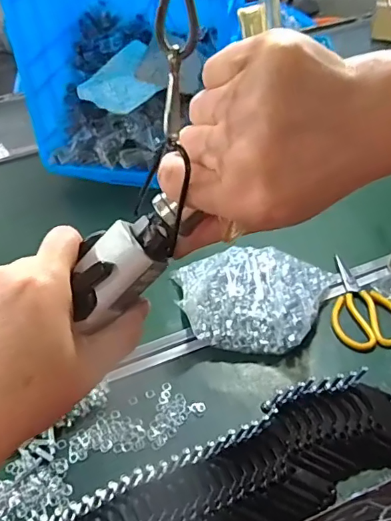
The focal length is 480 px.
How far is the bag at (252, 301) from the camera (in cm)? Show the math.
Edge pixels: (171, 277), (333, 284)
True size ≈ 24.7 cm
Apparent size = √((333 - 171)² + (284 - 277)²) = 162 px
Depth = focal length × true size / apparent size = 480 × 24.7 / 162 = 73.2 cm
